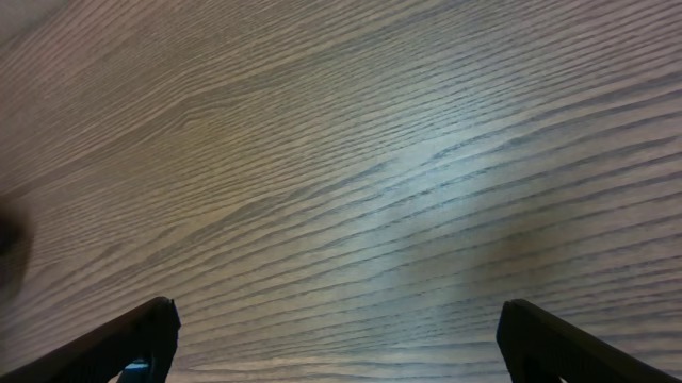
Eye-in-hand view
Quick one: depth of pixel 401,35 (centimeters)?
22.8 centimetres.
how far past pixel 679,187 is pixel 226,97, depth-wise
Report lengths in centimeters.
10.2 centimetres.
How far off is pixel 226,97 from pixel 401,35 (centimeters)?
14.3 centimetres.
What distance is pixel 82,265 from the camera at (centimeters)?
34.0 centimetres.
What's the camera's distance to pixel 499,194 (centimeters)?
20.6 centimetres.
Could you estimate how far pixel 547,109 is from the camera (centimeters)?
19.7 centimetres.
